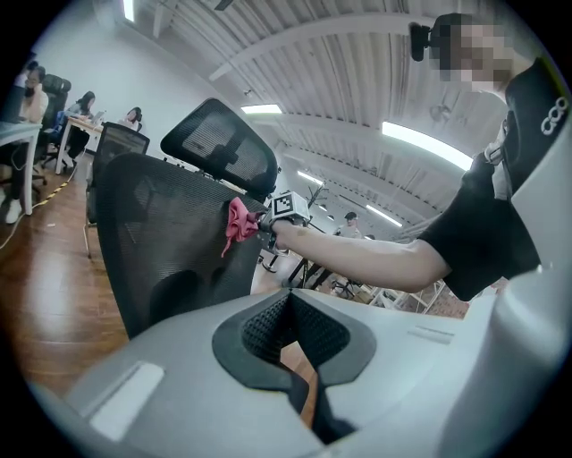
Looking through the camera, the cloth located at <237, 222> is about 37.8 cm away.
Between the cloth located at <237, 222> and the spot at pixel <257, 156>, the distance is 20.6 cm.
From where the picture was taken, the spot at pixel <257, 156> is about 37.7 cm away.
In the depth comparison of the spot at pixel <244, 290> and the spot at pixel <290, 136>, the closer one is the spot at pixel <244, 290>.
In camera coordinates, the spot at pixel <176, 181> has a depth of 23.3 cm.
Measured from the camera, the spot at pixel <192, 173> is 26.2 cm away.
Measured from the camera, the farther of the spot at pixel <318, 144> and the spot at pixel <372, 273> is the spot at pixel <318, 144>.
